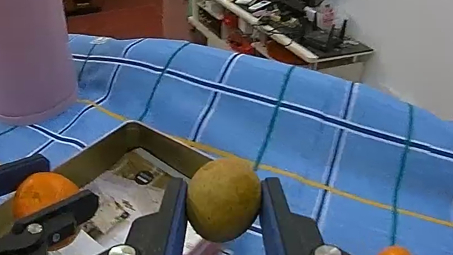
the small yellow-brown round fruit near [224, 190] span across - 0.024 meters
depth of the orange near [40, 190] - 0.171 meters
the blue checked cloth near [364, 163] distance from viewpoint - 0.347 meters
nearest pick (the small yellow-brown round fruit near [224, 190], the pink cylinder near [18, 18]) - The small yellow-brown round fruit
